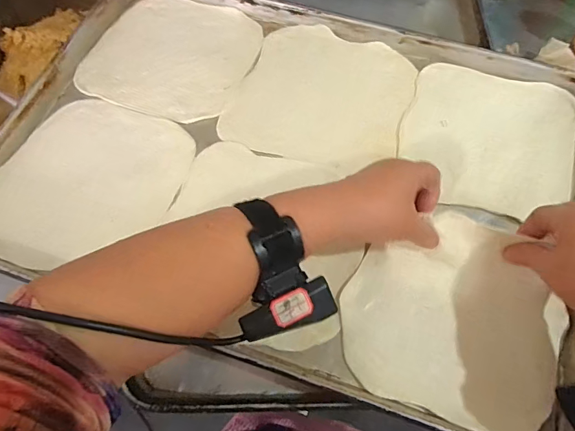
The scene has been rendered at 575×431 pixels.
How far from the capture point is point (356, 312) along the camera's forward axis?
0.39m

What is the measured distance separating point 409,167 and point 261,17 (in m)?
0.31

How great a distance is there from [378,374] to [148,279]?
0.21 m

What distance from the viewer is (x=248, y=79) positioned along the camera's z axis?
500mm

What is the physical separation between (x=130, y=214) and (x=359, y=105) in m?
0.28

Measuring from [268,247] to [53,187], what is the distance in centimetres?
27.4

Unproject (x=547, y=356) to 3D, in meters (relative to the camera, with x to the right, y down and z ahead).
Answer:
(0.225, 0.122, 0.360)

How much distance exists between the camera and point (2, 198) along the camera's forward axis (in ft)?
1.44

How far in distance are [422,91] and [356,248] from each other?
20.8 centimetres

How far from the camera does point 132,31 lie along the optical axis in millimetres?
534

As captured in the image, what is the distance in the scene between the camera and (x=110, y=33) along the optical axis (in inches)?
21.13

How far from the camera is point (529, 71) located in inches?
18.58

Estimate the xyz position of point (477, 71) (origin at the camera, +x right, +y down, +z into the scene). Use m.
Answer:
(0.227, -0.173, 0.492)

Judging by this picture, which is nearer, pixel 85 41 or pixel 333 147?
pixel 333 147

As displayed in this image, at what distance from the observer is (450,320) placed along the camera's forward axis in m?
0.38

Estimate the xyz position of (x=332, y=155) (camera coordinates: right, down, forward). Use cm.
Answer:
(5.0, -6.6, 45.4)

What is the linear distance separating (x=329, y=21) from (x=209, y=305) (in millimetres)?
394

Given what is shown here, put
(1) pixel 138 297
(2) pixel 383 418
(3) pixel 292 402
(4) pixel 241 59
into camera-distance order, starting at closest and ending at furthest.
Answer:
(1) pixel 138 297, (3) pixel 292 402, (4) pixel 241 59, (2) pixel 383 418

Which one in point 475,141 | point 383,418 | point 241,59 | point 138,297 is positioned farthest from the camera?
point 383,418

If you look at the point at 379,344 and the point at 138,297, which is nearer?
the point at 138,297

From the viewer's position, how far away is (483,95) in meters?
0.47

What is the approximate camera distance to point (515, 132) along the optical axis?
451mm

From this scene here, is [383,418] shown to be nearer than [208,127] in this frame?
No
